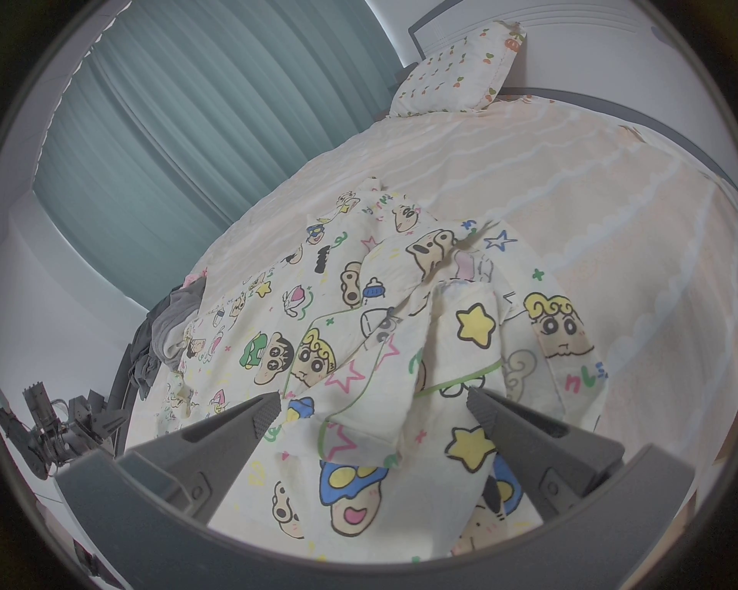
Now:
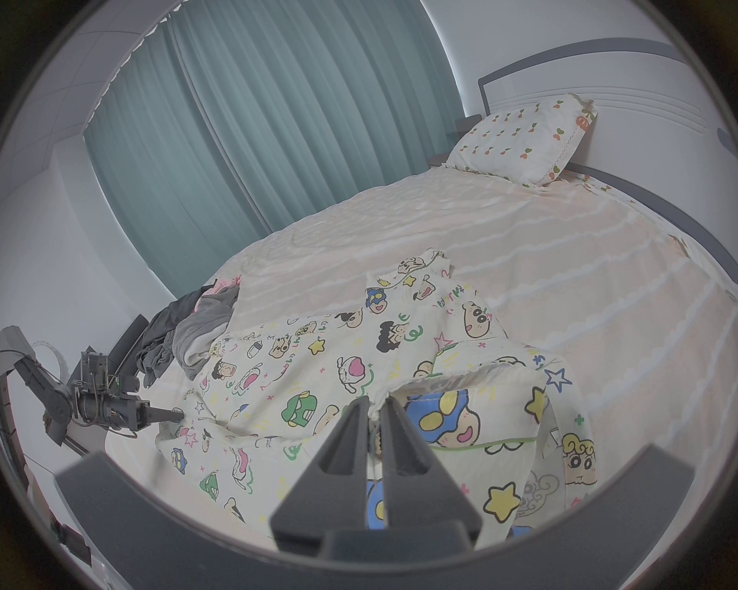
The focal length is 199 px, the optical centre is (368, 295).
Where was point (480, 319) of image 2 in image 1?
[408, 215]
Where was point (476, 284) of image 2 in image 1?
[407, 191]
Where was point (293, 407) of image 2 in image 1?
[248, 351]
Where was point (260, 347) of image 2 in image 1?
[222, 314]
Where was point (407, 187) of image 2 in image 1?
[352, 144]
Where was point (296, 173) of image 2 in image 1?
[244, 159]
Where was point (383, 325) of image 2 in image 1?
[320, 251]
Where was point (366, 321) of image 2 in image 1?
[306, 253]
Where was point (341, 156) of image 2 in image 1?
[285, 131]
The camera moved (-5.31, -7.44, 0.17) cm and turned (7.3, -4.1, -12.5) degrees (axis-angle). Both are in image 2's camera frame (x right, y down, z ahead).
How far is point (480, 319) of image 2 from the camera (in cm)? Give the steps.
Match in image 1: (408, 215)
Lens distortion: too large to triangulate
Depth ≈ 20.7 cm
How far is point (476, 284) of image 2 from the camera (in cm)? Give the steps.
Match in image 1: (407, 191)
Lens distortion: too large to triangulate
Depth ≈ 25.9 cm
